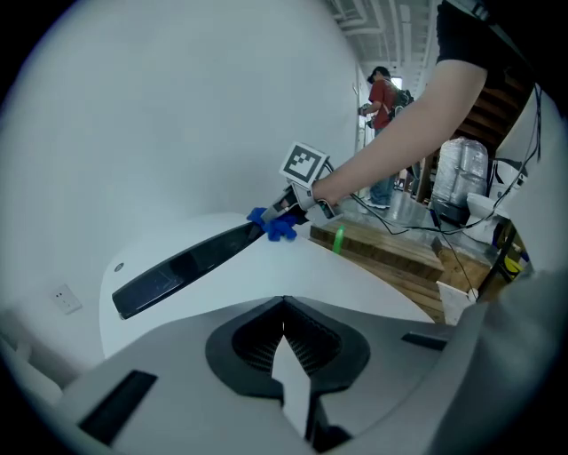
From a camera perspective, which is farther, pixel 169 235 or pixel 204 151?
pixel 204 151

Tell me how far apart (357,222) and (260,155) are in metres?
1.027

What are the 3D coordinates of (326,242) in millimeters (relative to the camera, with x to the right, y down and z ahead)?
(335, 114, 1027)

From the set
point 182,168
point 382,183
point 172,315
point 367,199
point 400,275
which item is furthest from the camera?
point 367,199

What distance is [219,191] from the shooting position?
412mm

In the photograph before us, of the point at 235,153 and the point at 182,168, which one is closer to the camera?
the point at 182,168

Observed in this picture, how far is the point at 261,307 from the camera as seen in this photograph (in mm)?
84

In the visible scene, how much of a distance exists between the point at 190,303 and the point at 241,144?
481 millimetres

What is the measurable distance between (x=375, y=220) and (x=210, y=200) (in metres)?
1.246

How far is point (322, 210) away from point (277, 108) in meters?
0.541

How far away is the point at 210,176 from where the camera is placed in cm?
37.3

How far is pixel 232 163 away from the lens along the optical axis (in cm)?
41.4

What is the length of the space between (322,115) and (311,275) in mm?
1040

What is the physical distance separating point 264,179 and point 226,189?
0.179m

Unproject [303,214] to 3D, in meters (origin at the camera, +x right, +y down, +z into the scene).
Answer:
(0.046, -0.030, 0.302)

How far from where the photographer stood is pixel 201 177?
35.1 centimetres

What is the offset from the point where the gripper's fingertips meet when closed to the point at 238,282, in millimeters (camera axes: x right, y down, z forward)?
(-77, 29, 80)

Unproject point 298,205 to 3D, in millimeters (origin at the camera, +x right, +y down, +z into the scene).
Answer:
(31, -46, 276)

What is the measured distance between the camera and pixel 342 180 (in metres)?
0.237

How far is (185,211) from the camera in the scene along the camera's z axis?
0.342m

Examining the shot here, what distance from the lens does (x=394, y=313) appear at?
0.165m

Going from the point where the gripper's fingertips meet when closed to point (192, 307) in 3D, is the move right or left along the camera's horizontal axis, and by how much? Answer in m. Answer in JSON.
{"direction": "left", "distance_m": 0.126}

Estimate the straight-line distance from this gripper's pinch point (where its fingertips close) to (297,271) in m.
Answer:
0.122

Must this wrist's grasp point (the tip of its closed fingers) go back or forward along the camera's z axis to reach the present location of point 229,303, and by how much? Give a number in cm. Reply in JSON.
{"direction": "forward", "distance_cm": 4.9}

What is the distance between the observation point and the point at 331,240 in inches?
39.06

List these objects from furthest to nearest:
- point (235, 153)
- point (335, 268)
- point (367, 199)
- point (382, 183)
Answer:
point (367, 199)
point (382, 183)
point (235, 153)
point (335, 268)

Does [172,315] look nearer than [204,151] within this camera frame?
Yes
